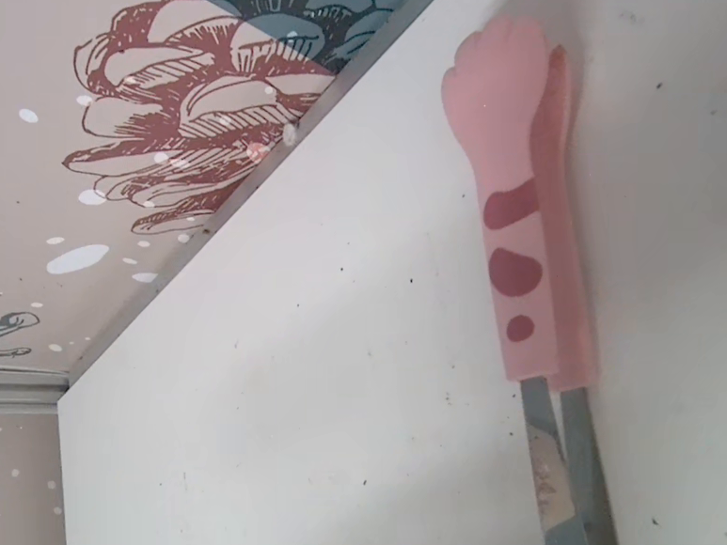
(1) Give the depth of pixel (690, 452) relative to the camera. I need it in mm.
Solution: 200 millimeters
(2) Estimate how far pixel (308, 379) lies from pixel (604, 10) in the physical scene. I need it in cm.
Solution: 21.8 centimeters
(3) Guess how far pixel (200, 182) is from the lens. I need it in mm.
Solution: 484 millimeters
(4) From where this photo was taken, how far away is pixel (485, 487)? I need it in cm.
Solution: 25.6 centimeters
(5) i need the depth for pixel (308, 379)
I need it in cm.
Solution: 35.9 centimeters
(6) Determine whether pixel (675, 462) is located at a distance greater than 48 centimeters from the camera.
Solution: no
